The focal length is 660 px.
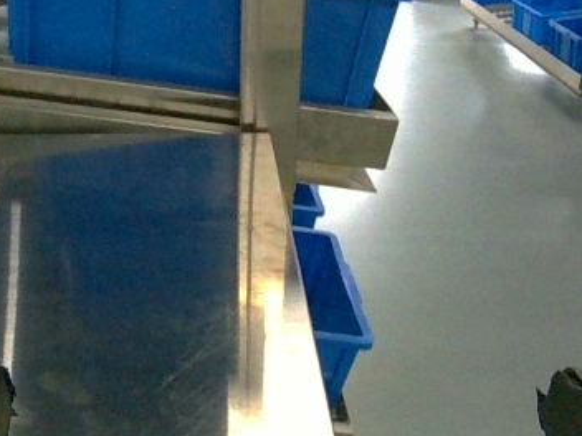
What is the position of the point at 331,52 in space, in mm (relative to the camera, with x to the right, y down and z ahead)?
(46, -198, 813)

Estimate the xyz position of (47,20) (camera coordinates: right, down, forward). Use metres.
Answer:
(-0.291, -0.236, 0.770)

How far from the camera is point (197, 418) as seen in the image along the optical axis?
369 mm

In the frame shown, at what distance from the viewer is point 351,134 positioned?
2.739 ft

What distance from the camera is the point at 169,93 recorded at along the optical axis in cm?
77.1

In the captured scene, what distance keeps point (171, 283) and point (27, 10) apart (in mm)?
463

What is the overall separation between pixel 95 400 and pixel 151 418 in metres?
0.037

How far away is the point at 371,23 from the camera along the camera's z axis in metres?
0.802

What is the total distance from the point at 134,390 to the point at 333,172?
0.533m

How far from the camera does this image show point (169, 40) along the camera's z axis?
791mm

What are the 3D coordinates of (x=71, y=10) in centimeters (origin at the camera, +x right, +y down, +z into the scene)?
(-25.9, -24.5, 76.7)

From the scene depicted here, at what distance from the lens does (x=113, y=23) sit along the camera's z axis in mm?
778

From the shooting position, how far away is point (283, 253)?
21.10 inches

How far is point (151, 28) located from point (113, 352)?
1.598 ft

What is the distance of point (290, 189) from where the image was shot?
0.783 meters

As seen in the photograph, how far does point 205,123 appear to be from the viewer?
0.770 meters
